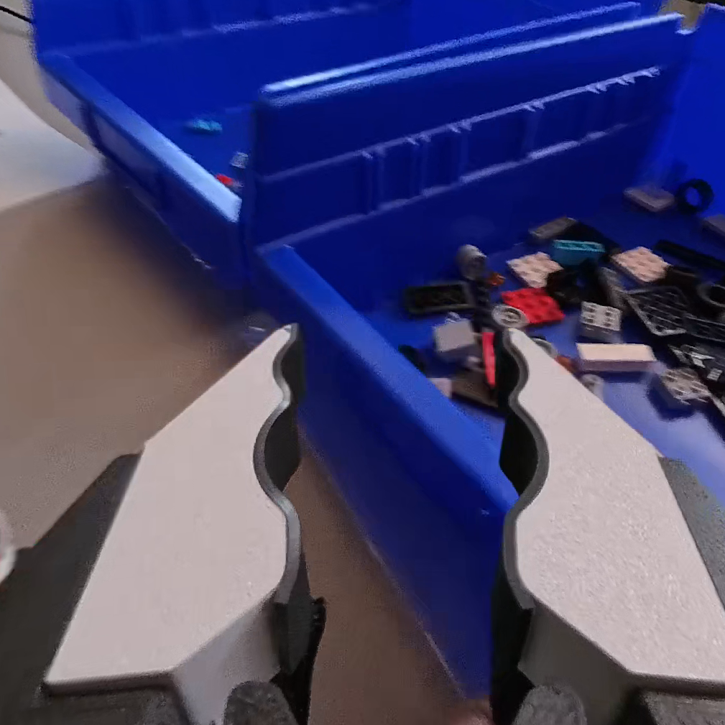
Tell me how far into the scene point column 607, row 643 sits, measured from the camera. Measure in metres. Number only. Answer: 0.063
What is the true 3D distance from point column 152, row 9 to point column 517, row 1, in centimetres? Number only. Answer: 23.5
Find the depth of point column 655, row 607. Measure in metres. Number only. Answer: 0.067
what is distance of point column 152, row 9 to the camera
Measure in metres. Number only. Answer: 0.363
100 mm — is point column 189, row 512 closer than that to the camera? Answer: yes
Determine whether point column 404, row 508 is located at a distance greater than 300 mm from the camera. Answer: no
